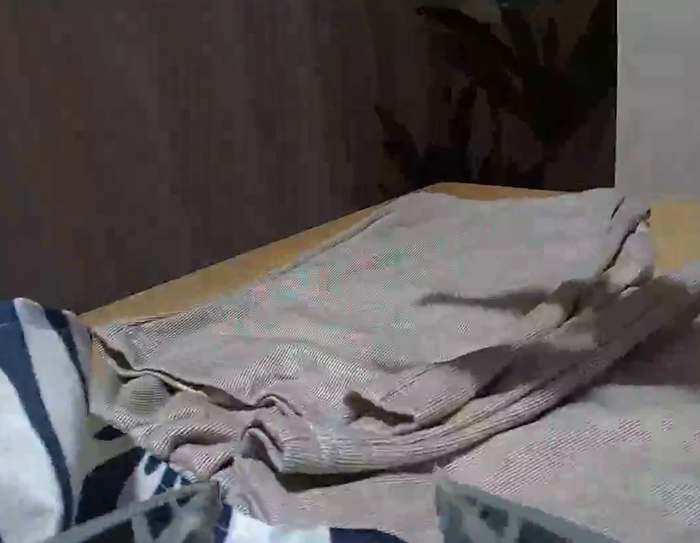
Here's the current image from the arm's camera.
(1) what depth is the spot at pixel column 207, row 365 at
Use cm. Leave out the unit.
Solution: 34.0
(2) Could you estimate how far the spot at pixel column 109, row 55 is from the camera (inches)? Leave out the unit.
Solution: 38.6
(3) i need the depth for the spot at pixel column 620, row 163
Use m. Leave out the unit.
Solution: 0.867
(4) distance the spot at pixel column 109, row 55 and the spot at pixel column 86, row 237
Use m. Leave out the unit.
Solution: 0.282
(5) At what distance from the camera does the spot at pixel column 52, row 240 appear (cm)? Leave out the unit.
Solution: 96.6
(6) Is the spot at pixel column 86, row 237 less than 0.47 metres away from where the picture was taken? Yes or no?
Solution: No
